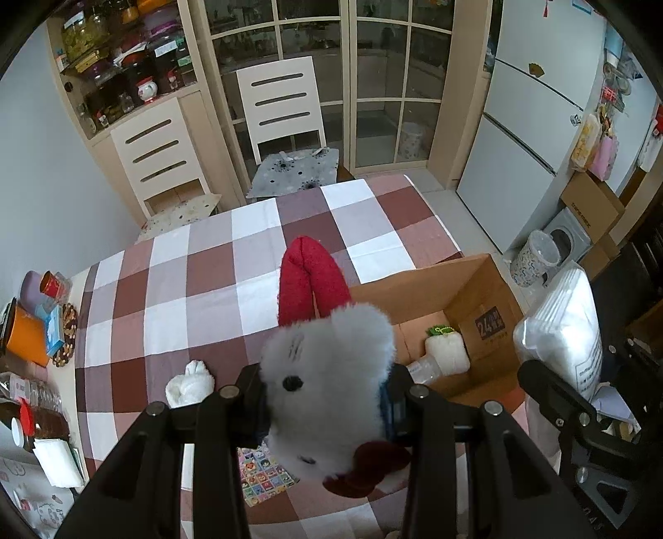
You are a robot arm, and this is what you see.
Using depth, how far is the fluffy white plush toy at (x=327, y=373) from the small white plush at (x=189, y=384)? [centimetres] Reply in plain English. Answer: ~26.8 centimetres
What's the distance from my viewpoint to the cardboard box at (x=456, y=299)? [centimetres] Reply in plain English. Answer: 31.4 centimetres, roughly.
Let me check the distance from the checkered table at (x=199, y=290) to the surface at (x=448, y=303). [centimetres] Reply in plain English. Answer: Somewhere around 37.6 centimetres.
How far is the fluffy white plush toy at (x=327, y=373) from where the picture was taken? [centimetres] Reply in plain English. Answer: 8.7 centimetres, roughly.
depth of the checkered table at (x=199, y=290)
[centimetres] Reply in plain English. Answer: It's roughly 36.8 centimetres from the lens.
